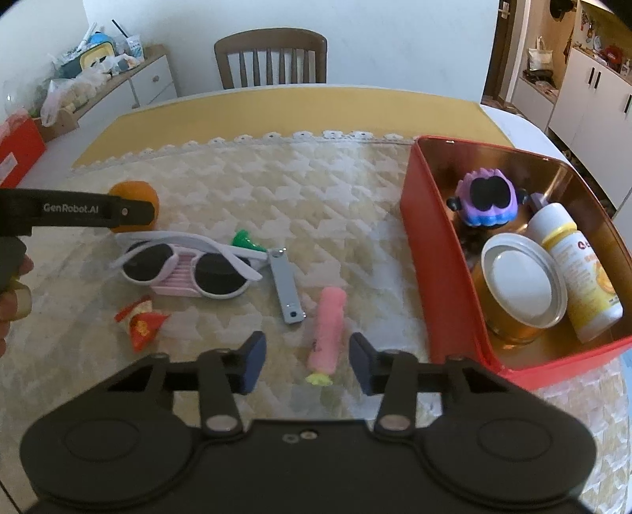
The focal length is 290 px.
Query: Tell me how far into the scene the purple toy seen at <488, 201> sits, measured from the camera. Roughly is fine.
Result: That's 0.18 m.
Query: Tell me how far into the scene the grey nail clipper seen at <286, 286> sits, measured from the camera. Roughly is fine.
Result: That's 0.19 m.
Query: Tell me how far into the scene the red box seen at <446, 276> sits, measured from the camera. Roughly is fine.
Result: That's 0.15 m.
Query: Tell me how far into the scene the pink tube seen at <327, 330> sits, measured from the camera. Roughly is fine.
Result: That's 0.17 m.
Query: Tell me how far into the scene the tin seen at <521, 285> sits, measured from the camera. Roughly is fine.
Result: That's 0.16 m.
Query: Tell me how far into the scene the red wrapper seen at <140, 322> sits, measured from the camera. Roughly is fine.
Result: That's 0.16 m.
